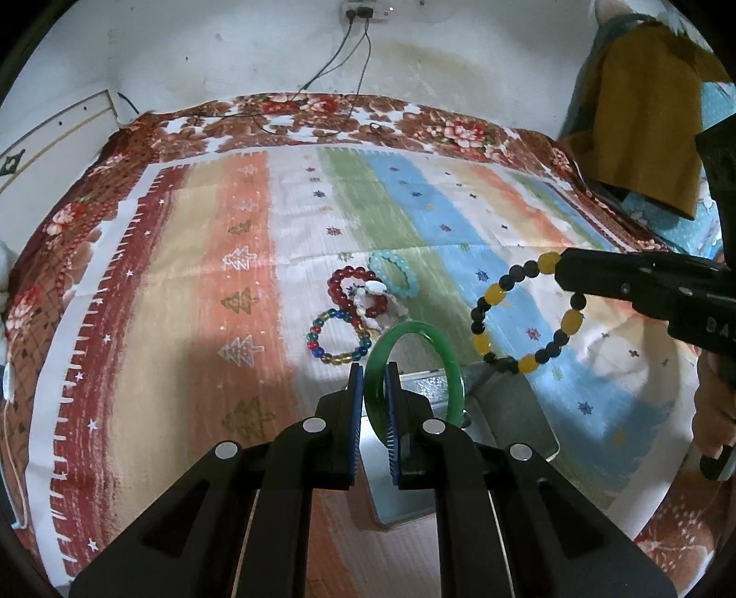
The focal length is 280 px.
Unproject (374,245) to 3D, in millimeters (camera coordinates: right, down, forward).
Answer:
(3, -80, 383)

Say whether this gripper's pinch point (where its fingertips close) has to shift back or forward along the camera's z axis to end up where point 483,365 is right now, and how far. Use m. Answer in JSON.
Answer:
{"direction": "forward", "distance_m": 0.074}

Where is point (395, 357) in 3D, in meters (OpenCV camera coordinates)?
(0.022, 0.052, 0.270)

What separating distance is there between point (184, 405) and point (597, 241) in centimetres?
95.9

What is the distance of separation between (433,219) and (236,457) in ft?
1.528

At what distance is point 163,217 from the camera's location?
356 mm

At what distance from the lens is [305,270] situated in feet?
1.078

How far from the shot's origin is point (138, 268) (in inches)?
11.01

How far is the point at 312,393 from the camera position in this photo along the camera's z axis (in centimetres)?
22.7

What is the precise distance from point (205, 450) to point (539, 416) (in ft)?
0.841

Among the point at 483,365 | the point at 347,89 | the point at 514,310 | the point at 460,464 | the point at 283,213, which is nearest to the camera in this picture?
the point at 460,464

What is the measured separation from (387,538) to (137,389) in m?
0.245

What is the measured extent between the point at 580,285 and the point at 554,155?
51.75 inches

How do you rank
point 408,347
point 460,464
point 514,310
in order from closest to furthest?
point 460,464 → point 408,347 → point 514,310

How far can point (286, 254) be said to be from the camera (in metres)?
0.340

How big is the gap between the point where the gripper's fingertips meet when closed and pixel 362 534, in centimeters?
13.1

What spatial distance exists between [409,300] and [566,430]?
23.7cm

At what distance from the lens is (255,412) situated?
0.660 ft

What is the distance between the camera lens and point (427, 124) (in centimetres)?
84.8

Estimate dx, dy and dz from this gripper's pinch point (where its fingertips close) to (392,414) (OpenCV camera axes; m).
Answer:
(0.007, 0.001, -0.044)

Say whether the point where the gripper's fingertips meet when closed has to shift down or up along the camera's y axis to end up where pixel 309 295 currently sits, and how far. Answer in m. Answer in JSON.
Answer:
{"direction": "up", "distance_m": 0.044}

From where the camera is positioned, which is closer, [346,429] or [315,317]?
[346,429]

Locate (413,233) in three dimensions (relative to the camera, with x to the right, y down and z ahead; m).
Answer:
(0.063, -0.109, 0.424)

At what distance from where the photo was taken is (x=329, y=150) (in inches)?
23.69

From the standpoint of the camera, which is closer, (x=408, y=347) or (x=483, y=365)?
(x=483, y=365)

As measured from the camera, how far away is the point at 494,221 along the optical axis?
51.2cm

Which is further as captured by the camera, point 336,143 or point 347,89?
point 347,89
